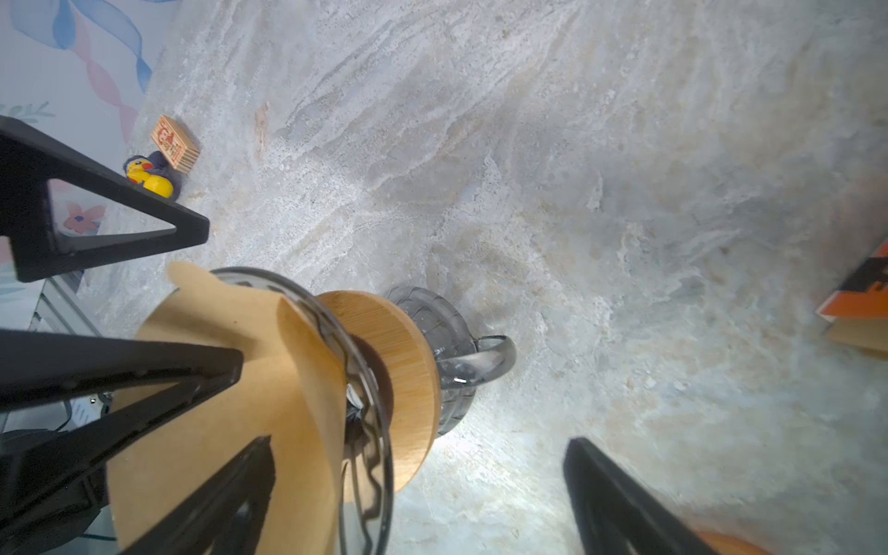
Does the small printed wooden block lie left or right of the jaws?
left
Does the small yellow toy at (149, 172) appear on the left or right relative to the tool tip?
left
Estimate depth: the small printed wooden block.
approximately 34.6cm
How far ahead of the fingertips, in the direction they point, is the small yellow toy at (149, 172)?
approximately 29.2cm
how far is the small yellow toy at (149, 172) off the gripper line vertically in the hand cam
up by 3.1cm
